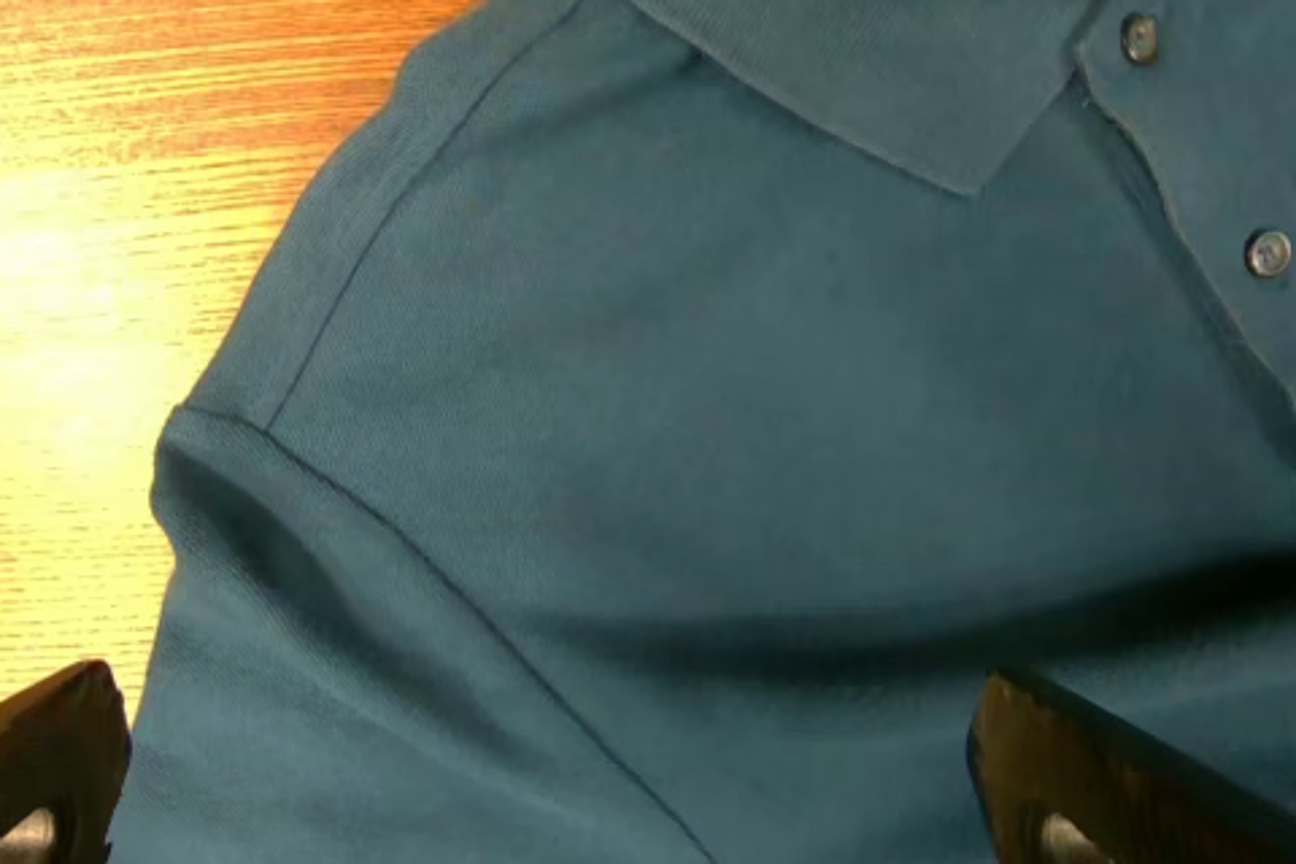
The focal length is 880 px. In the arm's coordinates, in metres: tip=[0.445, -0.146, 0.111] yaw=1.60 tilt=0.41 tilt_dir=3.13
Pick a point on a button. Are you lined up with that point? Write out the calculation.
Button: pixel (1270, 244)
Where the gripper would land: (541, 512)
Error right in the picture ≈ 0.175 m
Error up in the picture ≈ 0.067 m
Picture right, in the arm's axes = (cos(yaw), sin(yaw)) = (cos(1.60), sin(1.60)) = (-0.029, 1.000)
Picture up, in the arm's axes = (-sin(yaw), cos(yaw)) = (-1.000, -0.029)
Move = error right × picture right + error up × picture up = 0.175 × (-0.029, 1.000) + 0.067 × (-1.000, -0.029) = (-0.072, 0.173) m
Target = tip + move = (0.445, -0.146) + (-0.072, 0.173) = (0.373, 0.027) m
Length of the move = √((-0.072)² + 0.173²) = 0.187 m
Lined up (within 0.02 m)? 0.187 ≥ 0.02, so no
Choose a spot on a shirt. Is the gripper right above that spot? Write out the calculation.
Shirt: pixel (814, 368)
Where the gripper would land: (541, 512)
Error right in the picture ≈ 0.066 m
Error up in the picture ≈ 0.036 m
Picture right, in the arm's axes = (cos(yaw), sin(yaw)) = (cos(1.60), sin(1.60)) = (-0.029, 1.000)
Picture up, in the arm's axes = (-sin(yaw), cos(yaw)) = (-1.000, -0.029)
Move = error right × picture right + error up × picture up = 0.066 × (-0.029, 1.000) + 0.036 × (-1.000, -0.029) = (-0.038, 0.065) m
Target = tip + move = (0.445, -0.146) + (-0.038, 0.065) = (0.407, -0.081) m
Length of the move = √((-0.038)² + 0.065²) = 0.075 m
Lined up (within 0.02 m)? 0.075 ≥ 0.02, so no
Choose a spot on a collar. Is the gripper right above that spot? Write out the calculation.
Collar: pixel (892, 14)
Where the gripper would land: (541, 512)
Error right in the picture ≈ 0.081 m
Error up in the picture ≈ 0.119 m
Picture right, in the arm's axes = (cos(yaw), sin(yaw)) = (cos(1.60), sin(1.60)) = (-0.029, 1.000)
Picture up, in the arm's axes = (-sin(yaw), cos(yaw)) = (-1.000, -0.029)
Move = error right × picture right + error up × picture up = 0.081 × (-0.029, 1.000) + 0.119 × (-1.000, -0.029) = (-0.121, 0.078) m
Target = tip + move = (0.445, -0.146) + (-0.121, 0.078) = (0.324, -0.068) m
Length of the move = √((-0.121)² + 0.078²) = 0.144 m
Lined up (within 0.02 m)? 0.144 ≥ 0.02, so no
